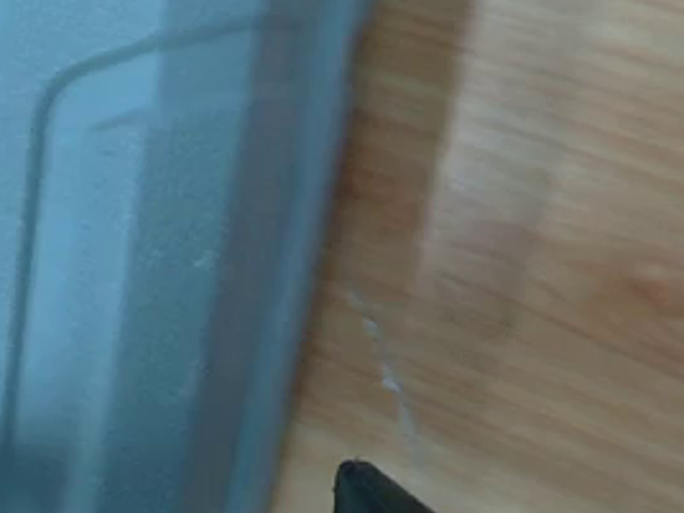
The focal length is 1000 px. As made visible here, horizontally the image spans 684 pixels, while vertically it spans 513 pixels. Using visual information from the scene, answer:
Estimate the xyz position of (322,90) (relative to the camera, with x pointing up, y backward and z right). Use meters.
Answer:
(0.023, -0.143, -0.003)

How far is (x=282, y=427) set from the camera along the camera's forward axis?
171 mm

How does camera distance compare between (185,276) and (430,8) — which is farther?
(430,8)

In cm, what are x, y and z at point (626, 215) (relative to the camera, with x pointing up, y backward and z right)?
(0.5, -15.0, 4.0)

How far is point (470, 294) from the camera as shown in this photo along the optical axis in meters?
0.160

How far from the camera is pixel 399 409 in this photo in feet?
0.546

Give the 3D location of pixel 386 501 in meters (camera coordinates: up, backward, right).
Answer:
(-0.031, -0.125, 0.006)

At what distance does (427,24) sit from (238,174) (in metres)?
0.045

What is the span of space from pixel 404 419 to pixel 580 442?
1.08 inches

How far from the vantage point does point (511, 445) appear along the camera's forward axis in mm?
161

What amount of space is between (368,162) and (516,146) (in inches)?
0.89

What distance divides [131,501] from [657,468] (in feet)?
0.256

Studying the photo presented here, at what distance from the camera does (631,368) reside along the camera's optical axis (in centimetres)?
15.3

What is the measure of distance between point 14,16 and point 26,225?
0.088 ft

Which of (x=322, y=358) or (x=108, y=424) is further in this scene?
(x=322, y=358)

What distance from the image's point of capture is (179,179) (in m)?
0.124

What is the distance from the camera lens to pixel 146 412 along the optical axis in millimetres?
130

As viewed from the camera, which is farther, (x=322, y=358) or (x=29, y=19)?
(x=322, y=358)

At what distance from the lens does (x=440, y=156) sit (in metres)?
0.158

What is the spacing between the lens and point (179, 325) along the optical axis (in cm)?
12.8
